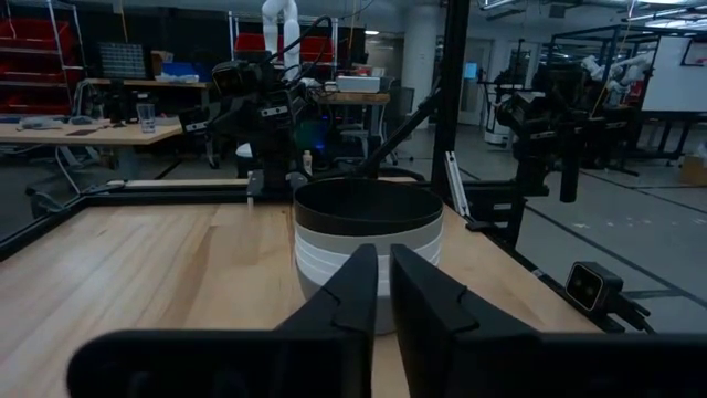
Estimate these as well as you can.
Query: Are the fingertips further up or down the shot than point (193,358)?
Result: The fingertips are further up in the shot.
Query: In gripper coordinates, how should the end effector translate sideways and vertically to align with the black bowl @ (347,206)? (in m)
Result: It's 0.022 meters left and 0.098 meters down.
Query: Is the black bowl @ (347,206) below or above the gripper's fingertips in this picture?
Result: In the picture, the black bowl @ (347,206) is above the gripper's fingertips.
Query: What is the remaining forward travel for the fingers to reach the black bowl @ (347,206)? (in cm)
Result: That'd be 31.4 centimeters.
